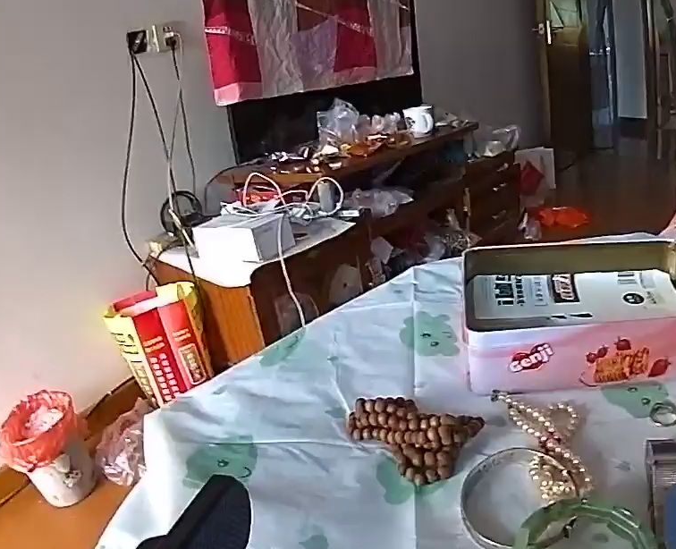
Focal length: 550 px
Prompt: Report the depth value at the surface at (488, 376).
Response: 34.3 centimetres

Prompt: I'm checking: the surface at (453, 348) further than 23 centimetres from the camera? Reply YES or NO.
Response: YES

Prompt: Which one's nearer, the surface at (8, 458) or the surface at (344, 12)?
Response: the surface at (8, 458)

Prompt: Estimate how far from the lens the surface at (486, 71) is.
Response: 264.3 centimetres

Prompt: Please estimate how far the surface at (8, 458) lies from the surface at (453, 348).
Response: 116.4 centimetres

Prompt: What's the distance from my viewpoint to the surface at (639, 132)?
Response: 397.0 centimetres

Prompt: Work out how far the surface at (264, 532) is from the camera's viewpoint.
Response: 25.7 centimetres

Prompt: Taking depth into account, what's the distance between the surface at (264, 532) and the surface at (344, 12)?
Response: 177.6 centimetres

